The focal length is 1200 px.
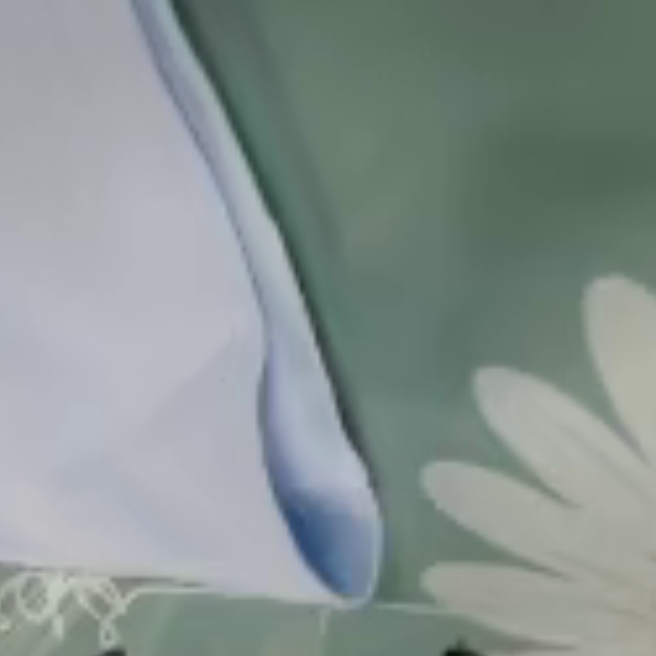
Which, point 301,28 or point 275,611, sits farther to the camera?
point 275,611

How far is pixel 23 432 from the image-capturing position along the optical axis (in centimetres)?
24.2

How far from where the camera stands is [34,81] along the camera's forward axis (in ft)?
0.644

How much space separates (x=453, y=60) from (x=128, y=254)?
0.068 meters

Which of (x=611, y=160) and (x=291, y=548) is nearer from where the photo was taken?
(x=611, y=160)

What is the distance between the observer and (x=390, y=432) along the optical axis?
0.207 meters

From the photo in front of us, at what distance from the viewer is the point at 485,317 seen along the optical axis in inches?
7.42

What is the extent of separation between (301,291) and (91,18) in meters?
0.053

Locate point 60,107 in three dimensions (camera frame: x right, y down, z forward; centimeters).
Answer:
(-4.3, -3.5, 19.7)

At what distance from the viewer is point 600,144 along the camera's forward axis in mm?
168

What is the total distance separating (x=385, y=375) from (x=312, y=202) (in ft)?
0.105

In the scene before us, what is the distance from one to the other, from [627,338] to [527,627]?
0.207 feet

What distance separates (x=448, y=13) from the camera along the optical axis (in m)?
0.167

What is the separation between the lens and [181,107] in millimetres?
189

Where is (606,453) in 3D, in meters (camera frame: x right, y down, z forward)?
(0.044, 0.020, 0.194)

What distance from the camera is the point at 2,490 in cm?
25.5

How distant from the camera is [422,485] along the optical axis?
21.0cm

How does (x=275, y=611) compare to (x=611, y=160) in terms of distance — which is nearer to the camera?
(x=611, y=160)

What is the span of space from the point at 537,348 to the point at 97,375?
0.085m

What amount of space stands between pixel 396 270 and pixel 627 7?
0.171ft

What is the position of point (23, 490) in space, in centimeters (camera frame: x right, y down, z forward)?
(-6.5, 3.5, 25.2)
